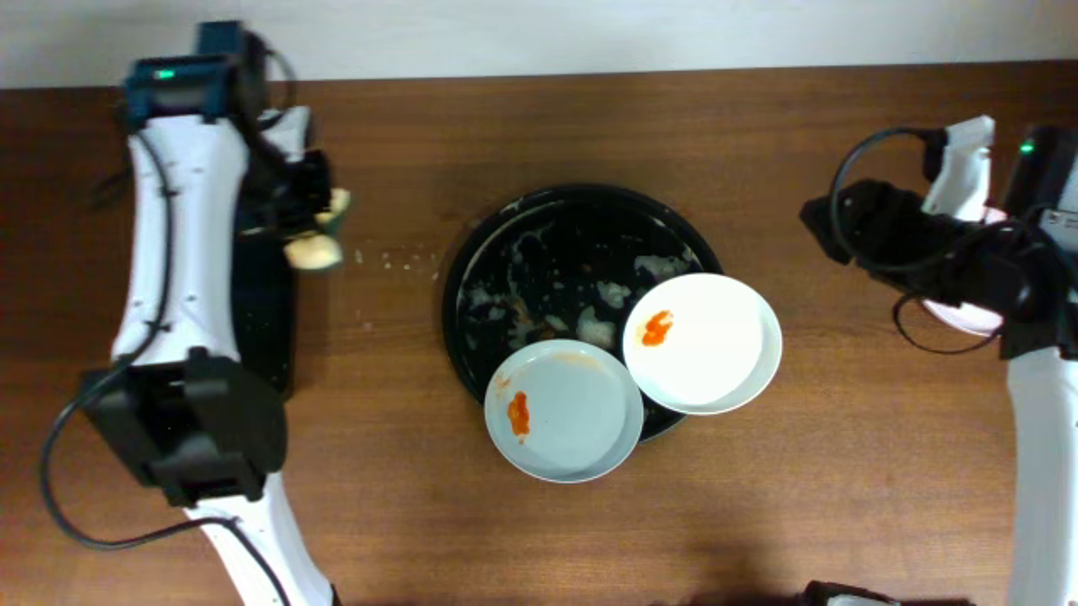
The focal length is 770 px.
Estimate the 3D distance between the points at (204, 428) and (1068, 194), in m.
0.575
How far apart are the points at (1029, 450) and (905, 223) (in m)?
0.198
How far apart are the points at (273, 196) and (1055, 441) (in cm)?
60.3
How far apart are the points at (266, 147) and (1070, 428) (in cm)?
59.7
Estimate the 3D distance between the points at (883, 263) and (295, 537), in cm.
51.6
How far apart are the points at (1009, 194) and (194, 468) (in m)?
0.579
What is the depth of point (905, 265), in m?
0.579
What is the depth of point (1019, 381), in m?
0.452
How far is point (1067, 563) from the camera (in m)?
0.394
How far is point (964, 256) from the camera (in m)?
0.535
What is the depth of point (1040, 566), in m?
0.410
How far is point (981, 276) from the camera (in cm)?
52.3
